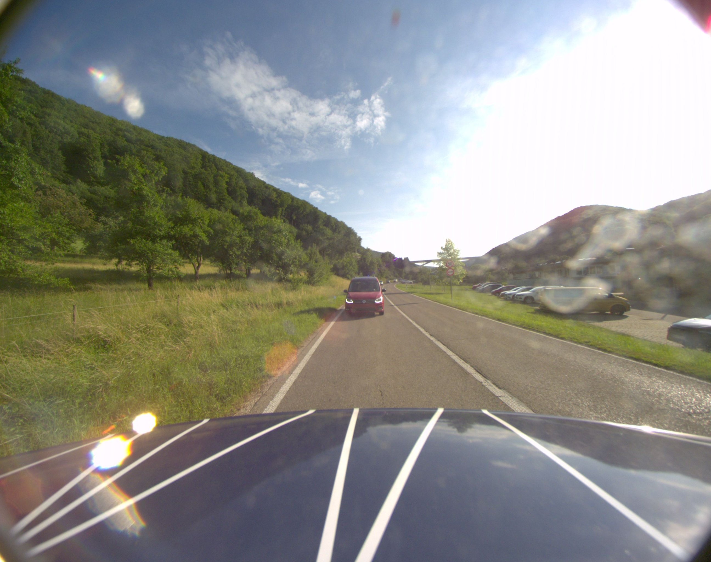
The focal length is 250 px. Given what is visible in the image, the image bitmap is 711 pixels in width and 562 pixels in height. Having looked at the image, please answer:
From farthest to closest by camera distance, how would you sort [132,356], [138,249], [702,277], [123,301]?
[702,277] > [138,249] > [123,301] > [132,356]

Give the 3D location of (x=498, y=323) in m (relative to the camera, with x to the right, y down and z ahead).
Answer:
(5.24, 1.49, 9.24)

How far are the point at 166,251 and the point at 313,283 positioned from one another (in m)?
16.4

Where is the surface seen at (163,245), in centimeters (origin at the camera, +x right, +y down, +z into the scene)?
(-1313, -258, 1698)

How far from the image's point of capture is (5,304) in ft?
34.7

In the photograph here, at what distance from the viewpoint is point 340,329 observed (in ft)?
28.9

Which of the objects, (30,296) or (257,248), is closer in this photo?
(30,296)

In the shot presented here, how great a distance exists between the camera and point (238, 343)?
21.6 feet

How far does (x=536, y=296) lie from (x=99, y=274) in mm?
39320

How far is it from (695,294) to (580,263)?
26867 millimetres

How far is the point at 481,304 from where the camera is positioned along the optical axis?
18386 mm

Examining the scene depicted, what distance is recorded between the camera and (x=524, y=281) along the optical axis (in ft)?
213

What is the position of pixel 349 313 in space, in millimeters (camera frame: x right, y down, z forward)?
(-320, 1279, 10688)

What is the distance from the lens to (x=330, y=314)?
12.4 meters

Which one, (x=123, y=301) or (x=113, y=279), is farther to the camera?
(x=113, y=279)

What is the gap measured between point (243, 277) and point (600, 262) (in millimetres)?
58549

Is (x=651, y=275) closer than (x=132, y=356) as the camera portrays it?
No

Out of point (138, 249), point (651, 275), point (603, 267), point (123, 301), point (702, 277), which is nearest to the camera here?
point (123, 301)

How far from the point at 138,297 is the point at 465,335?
16163 millimetres

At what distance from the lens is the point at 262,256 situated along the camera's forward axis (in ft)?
88.9

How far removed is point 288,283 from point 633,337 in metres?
26.4

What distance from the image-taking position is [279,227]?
2666 centimetres

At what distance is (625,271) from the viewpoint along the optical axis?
29547 mm
